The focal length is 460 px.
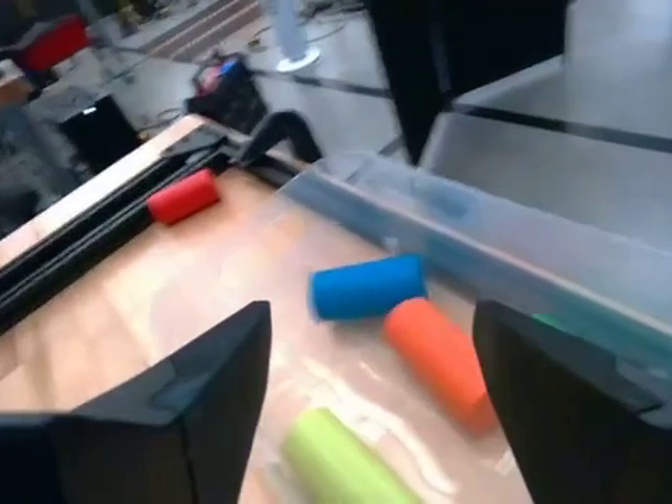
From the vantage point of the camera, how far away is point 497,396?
0.315 feet

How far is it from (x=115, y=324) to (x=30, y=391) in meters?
0.074

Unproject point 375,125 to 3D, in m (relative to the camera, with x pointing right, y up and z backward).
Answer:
(0.184, 0.587, -2.106)

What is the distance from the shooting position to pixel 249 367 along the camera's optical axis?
0.086 m

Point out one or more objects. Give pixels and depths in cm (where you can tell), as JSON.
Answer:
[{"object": "red block", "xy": [185, 196], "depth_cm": 40.3}, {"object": "blue block", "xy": [364, 286], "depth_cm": 24.7}, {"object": "clear bin", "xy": [555, 266]}]

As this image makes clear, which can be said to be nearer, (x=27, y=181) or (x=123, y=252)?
(x=123, y=252)

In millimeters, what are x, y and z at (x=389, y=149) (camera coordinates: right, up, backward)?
(228, 437, -1934)

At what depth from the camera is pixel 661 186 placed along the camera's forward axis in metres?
1.344

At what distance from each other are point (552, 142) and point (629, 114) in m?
0.271

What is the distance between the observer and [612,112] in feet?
5.432

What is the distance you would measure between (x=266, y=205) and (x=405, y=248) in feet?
0.497

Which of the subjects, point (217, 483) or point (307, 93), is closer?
point (217, 483)

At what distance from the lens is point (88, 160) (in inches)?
75.54

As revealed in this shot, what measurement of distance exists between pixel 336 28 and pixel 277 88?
75.8 cm

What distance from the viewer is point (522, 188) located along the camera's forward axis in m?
1.548

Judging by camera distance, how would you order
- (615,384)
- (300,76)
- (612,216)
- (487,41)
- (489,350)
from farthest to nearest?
(300,76), (487,41), (612,216), (489,350), (615,384)

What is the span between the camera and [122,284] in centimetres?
38.2

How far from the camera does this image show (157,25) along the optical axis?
3.993 m
